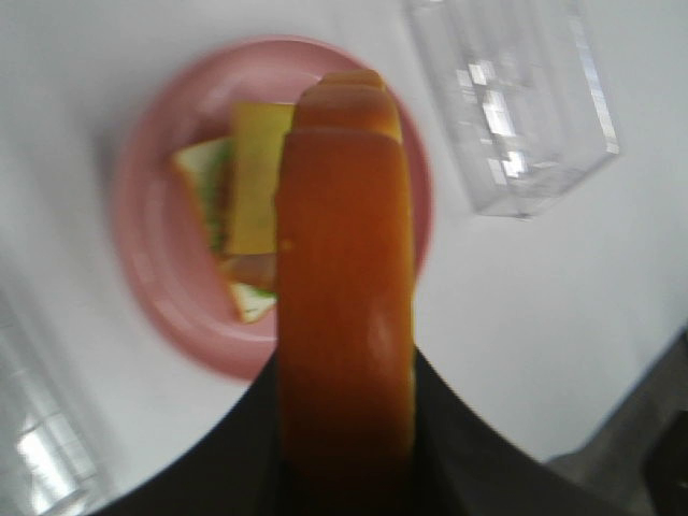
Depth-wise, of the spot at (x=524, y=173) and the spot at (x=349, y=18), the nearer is the spot at (x=349, y=18).
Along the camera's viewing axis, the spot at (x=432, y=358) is 40.2 centimetres out.
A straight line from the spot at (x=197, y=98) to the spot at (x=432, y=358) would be 24.8 centimetres long.
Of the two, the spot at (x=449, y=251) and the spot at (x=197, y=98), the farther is the spot at (x=449, y=251).
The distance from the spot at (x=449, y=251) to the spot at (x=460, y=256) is 1.2 centimetres.
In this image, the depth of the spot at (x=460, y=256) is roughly 41.8 centimetres.
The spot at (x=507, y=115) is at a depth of 44.2 centimetres.
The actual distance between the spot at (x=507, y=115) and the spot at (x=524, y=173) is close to 5.0 centimetres.
